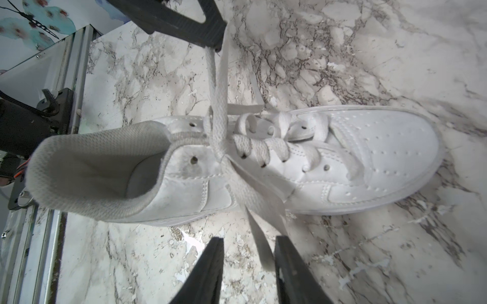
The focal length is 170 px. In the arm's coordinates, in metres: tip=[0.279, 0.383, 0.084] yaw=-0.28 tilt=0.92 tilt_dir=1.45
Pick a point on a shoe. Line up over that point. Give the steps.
Shoe: at (164, 171)
Where the gripper would land: (261, 243)
Error right in the image ≈ -0.044 m
Error up in the image ≈ 0.036 m
Image right, in the arm's axes = (cos(yaw), sin(yaw)) = (cos(-0.28), sin(-0.28)) = (0.961, -0.276)
Image up, in the arm's axes = (-sin(yaw), cos(yaw)) = (0.276, 0.961)
Move = error right × image right + error up × image up = -0.044 × (0.961, -0.276) + 0.036 × (0.276, 0.961) = (-0.032, 0.047) m
Target = tip + move = (0.279, 0.383) + (-0.032, 0.047) = (0.247, 0.430) m
Length of the move = √((-0.032)² + 0.047²) = 0.057 m
Lined up already (within 0.02 m)? 0.057 ≥ 0.02, so no
